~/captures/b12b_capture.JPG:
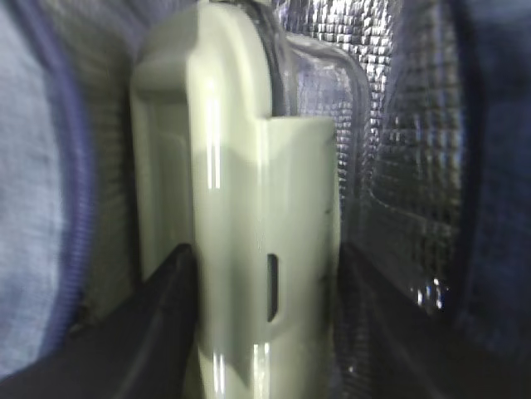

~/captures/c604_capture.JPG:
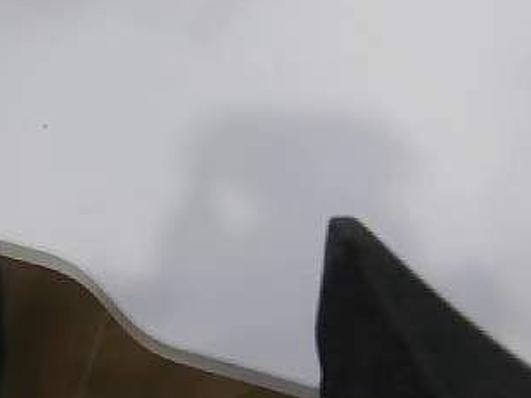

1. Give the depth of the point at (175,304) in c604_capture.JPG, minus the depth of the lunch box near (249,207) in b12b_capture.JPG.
10.5 in
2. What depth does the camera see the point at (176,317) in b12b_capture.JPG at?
About 3.6 in
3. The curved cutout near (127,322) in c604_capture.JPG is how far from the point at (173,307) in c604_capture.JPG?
About 0.8 in
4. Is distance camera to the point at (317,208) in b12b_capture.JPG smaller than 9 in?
Yes
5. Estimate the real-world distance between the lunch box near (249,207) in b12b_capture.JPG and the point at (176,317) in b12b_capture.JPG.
About 1.1 in
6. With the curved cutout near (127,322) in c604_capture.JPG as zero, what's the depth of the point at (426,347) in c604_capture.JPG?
About -10.6 in
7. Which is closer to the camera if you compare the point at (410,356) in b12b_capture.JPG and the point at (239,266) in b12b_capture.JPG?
The point at (410,356) in b12b_capture.JPG
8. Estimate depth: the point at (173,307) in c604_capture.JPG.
About 14.2 in
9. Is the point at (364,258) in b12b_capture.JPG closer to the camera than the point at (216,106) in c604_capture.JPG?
Yes
